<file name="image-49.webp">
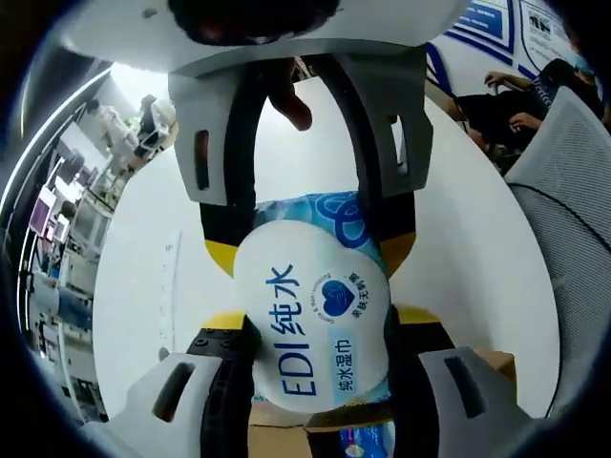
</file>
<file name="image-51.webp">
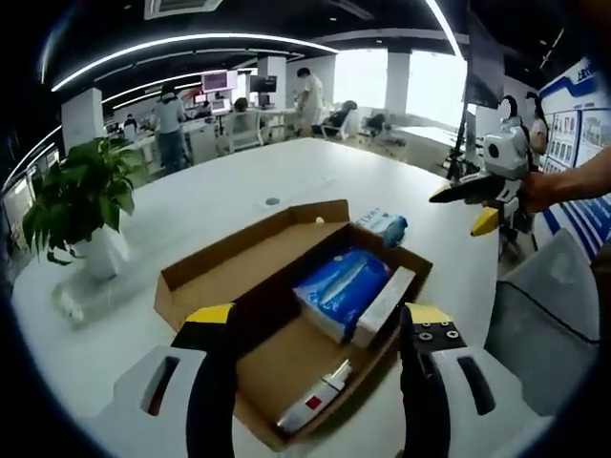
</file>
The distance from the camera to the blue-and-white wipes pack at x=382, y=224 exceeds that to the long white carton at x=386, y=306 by five inches.
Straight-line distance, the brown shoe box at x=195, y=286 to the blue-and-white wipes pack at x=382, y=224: thirteen inches.
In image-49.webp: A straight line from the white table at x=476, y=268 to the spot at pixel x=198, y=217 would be seventeen inches long.
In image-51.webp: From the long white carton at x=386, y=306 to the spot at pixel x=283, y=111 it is one hundred sixty-two inches.
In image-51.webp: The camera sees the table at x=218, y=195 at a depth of twenty-three inches.
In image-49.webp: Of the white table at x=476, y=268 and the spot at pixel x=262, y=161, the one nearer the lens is the white table at x=476, y=268.
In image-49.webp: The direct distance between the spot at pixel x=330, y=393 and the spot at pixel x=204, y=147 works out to five inches.
